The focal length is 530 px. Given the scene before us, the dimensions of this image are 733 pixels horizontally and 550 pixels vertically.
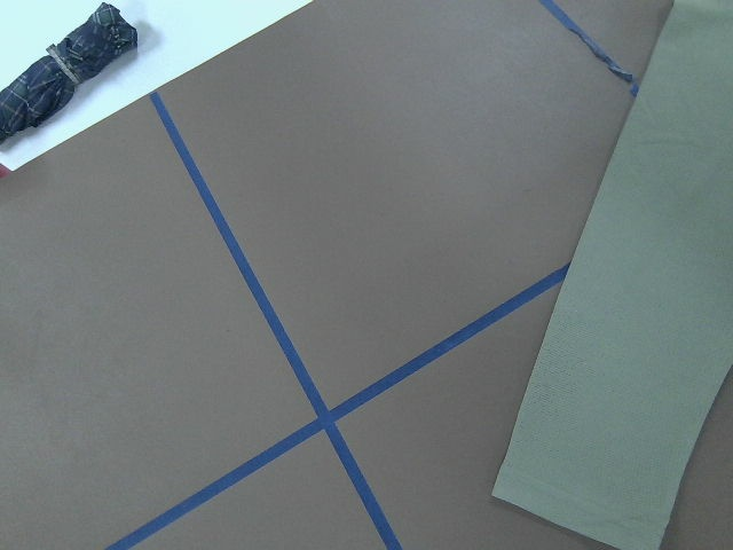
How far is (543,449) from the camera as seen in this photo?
0.410m

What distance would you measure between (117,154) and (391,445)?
1.329ft

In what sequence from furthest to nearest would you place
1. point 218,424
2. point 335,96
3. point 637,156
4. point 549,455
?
point 335,96 → point 637,156 → point 218,424 → point 549,455

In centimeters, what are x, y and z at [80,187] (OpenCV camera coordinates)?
(-29.5, -9.3, 54.7)

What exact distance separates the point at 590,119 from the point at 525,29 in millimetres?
123

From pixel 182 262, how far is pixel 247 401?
149mm

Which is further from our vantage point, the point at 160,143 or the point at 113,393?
the point at 160,143

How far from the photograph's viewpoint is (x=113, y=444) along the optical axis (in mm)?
454

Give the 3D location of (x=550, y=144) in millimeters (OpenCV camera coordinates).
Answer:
(171, -124, 496)

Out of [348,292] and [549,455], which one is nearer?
[549,455]

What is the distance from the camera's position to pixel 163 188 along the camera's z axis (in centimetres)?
53.4

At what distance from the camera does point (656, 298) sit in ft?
1.437

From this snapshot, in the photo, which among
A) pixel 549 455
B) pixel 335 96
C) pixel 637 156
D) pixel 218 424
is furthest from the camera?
pixel 335 96

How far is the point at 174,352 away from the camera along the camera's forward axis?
0.474m

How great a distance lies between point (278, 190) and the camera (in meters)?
0.517

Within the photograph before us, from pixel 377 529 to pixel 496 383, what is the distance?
14.7 cm

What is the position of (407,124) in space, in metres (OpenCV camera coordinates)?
(0.039, -0.151, 0.524)

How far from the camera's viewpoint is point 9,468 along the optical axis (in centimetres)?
45.8

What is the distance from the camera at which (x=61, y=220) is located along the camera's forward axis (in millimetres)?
537

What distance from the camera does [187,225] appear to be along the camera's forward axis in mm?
516

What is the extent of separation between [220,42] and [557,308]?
56.8cm

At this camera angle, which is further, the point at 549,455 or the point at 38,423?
the point at 38,423

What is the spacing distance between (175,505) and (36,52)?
0.674m
